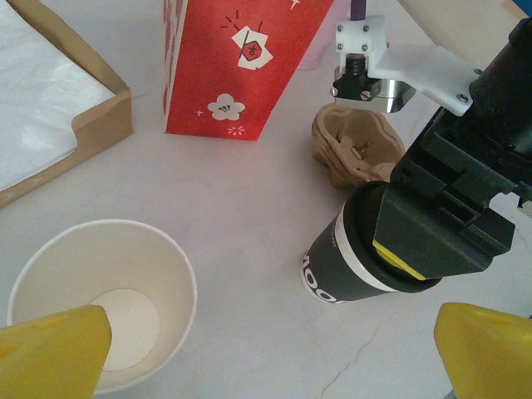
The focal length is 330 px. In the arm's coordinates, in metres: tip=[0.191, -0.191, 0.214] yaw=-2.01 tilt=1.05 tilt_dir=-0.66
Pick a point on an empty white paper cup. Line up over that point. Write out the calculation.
Empty white paper cup: pixel (104, 299)
Where the gripper would land: (181, 373)
Offset right in the image ~ -0.068 m
Offset up in the image ~ 0.051 m
Image right, in the arm's axes = (cos(yaw), sin(yaw)) = (cos(-2.01), sin(-2.01)) = (-0.425, -0.905)
Image up, in the arm's axes = (-sin(yaw), cos(yaw)) = (0.905, -0.425)
Move = offset right * image right + offset up * image up = -0.068 * (-0.425, -0.905) + 0.051 * (0.905, -0.425) = (0.075, 0.040) m
New position = tip + move = (0.191, -0.191) + (0.075, 0.040) = (0.266, -0.151) m
Distance to move = sqrt(0.075**2 + 0.040**2) = 0.085 m
Lined up to begin with (within 0.02 m)? 0.085 >= 0.02, so no
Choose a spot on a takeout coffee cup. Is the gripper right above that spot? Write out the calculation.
Takeout coffee cup: pixel (342, 264)
Where the gripper would land: (181, 373)
Offset right in the image ~ 0.098 m
Offset up in the image ~ 0.068 m
Image right, in the arm's axes = (cos(yaw), sin(yaw)) = (cos(-2.01), sin(-2.01)) = (-0.425, -0.905)
Image up, in the arm's axes = (-sin(yaw), cos(yaw)) = (0.905, -0.425)
Move = offset right * image right + offset up * image up = 0.098 * (-0.425, -0.905) + 0.068 * (0.905, -0.425) = (0.020, -0.118) m
New position = tip + move = (0.191, -0.191) + (0.020, -0.118) = (0.211, -0.309) m
Distance to move = sqrt(0.020**2 + (-0.118)**2) = 0.120 m
Lined up (within 0.02 m)? 0.120 >= 0.02, so no
